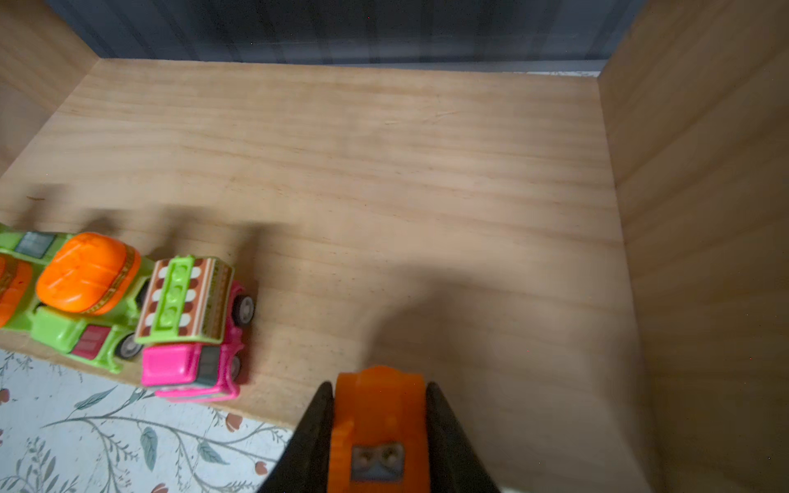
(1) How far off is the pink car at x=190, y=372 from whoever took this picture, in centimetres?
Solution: Roughly 9.7 centimetres
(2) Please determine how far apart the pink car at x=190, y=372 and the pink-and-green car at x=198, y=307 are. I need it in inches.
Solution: Roughly 0.8 inches
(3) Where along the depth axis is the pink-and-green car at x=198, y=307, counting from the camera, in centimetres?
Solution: Roughly 10.1 centimetres
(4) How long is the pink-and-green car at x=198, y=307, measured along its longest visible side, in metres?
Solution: Roughly 0.053 metres
